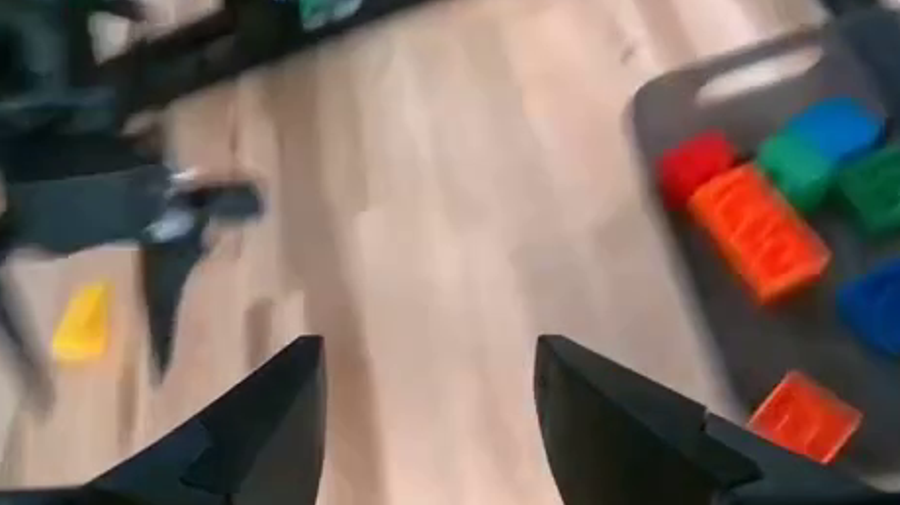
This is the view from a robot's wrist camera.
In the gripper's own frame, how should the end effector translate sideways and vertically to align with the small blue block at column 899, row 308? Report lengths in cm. 23 centimetres right / 7 centimetres down
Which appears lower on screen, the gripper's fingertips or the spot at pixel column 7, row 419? the spot at pixel column 7, row 419
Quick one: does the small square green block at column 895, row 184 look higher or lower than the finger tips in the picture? higher
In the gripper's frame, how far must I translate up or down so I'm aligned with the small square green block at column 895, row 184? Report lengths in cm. 2 centimetres down
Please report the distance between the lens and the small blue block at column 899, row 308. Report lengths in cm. approximately 29 centimetres
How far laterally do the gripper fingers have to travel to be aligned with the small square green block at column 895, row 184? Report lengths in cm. 24 centimetres right
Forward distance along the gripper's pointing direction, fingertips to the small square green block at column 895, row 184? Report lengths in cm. approximately 21 centimetres
